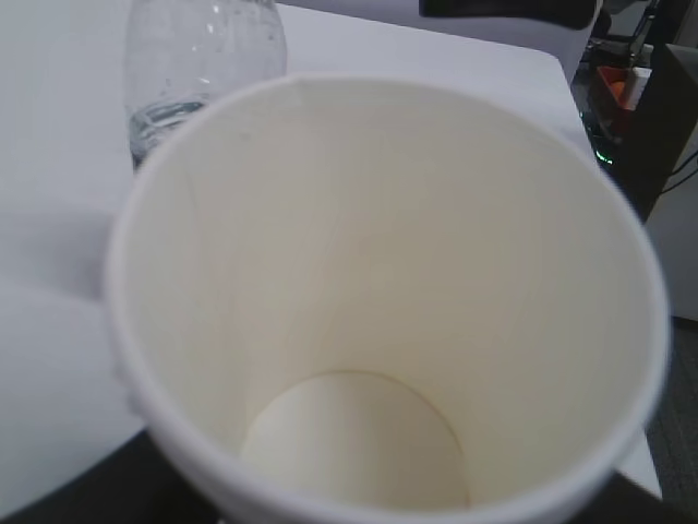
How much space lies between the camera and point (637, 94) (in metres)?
1.59

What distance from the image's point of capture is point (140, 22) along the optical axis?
17.3 centimetres

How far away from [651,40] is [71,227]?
7.304ft

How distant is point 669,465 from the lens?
1033 millimetres

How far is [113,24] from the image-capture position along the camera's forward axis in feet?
1.69

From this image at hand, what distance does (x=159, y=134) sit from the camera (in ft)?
0.58

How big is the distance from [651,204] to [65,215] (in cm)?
121.7

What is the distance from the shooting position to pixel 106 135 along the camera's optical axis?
0.35 meters

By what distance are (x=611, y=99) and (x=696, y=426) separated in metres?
1.07

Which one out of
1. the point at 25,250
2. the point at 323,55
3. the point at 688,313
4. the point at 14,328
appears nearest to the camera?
the point at 14,328

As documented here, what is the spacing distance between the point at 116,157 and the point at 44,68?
15.4 centimetres

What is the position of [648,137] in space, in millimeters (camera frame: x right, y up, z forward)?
(697, 250, 1262)

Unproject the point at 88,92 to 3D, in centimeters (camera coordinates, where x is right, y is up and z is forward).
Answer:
(-19.1, 11.2, 39.9)

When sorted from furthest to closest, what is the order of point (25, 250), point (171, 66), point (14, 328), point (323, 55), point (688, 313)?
point (688, 313), point (323, 55), point (25, 250), point (14, 328), point (171, 66)

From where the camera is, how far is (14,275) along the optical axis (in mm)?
245

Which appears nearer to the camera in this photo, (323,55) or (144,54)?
(144,54)

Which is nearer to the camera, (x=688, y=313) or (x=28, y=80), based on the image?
(x=28, y=80)

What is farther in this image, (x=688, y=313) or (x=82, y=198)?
(x=688, y=313)

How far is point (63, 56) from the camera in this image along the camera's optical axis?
0.44 metres

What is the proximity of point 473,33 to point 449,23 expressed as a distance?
1.28 inches

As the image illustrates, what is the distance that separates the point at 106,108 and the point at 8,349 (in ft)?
0.72

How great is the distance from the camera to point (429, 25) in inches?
26.25

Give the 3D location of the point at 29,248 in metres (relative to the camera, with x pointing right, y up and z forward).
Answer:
(-0.153, -0.002, 0.260)
